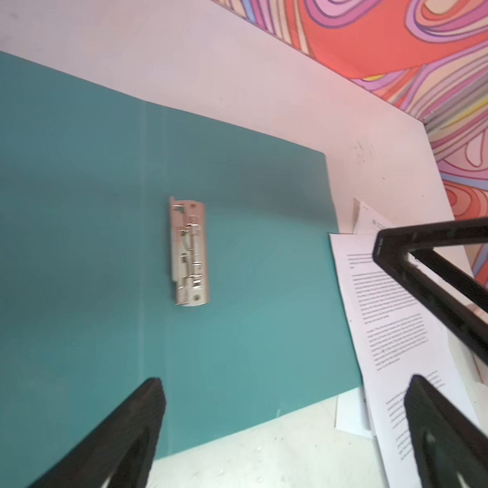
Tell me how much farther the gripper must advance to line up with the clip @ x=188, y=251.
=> 7 in
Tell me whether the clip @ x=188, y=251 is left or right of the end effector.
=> Left
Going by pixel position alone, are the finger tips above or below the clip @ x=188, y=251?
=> Below
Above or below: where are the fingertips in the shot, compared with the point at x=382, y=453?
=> Above
